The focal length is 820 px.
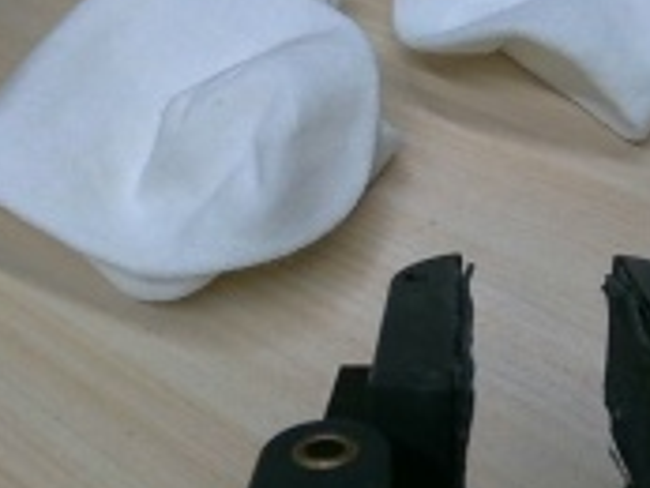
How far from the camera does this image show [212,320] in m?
0.17

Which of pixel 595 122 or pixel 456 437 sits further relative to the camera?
pixel 595 122

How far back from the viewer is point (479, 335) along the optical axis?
152mm

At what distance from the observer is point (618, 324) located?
9.0 centimetres

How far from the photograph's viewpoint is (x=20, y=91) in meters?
0.20

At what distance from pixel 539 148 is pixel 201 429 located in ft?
0.30

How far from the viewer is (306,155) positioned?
16.3cm

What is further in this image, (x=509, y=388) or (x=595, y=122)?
(x=595, y=122)

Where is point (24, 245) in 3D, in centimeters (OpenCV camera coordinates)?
(-6.3, 0.1, 18.8)

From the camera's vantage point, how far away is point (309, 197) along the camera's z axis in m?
0.16

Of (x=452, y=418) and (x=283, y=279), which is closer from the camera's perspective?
(x=452, y=418)

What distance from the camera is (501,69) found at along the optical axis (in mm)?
191

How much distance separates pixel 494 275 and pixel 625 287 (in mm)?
69

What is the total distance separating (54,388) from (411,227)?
0.248 ft

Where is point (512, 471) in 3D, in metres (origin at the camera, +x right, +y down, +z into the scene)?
(0.032, 0.039, 0.135)

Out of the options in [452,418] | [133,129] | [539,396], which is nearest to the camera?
[452,418]

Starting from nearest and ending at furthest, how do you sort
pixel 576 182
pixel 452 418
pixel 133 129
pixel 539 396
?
1. pixel 452 418
2. pixel 539 396
3. pixel 576 182
4. pixel 133 129

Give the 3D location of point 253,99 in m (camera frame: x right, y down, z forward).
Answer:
(-0.013, -0.029, 0.169)

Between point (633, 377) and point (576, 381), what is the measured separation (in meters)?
0.06

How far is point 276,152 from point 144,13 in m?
0.07

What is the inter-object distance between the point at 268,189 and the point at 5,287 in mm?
63

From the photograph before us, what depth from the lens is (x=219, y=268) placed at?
0.16m

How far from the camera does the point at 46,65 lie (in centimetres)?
19.9
